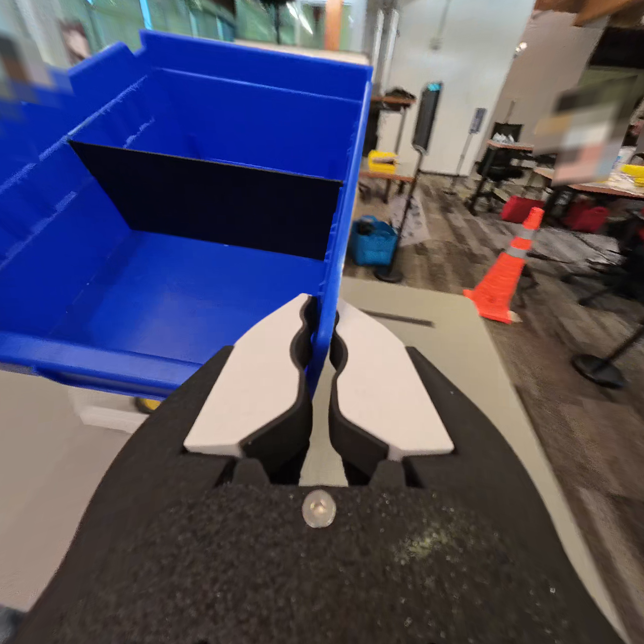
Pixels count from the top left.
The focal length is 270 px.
What depth would a depth sensor at the camera report for the spot at pixel (475, 21) (centimetres)? Tell me briefly.
Roughly 457 centimetres.
What depth would a depth sensor at the camera report for the spot at pixel (389, 277) (centimetres)? Tell me briefly.
Roughly 220 centimetres.
What depth would a depth sensor at the camera report for the spot at pixel (233, 466) (centimetres)? Tell me briefly.
Roughly 6 centimetres.
What depth would a depth sensor at the camera report for the spot at pixel (4, 359) (centimetres)? Tell me briefly.
Roughly 13 centimetres.
What depth would a depth sensor at the camera report for the spot at pixel (133, 310) (centimetres)? Tell me briefly.
Roughly 21 centimetres.
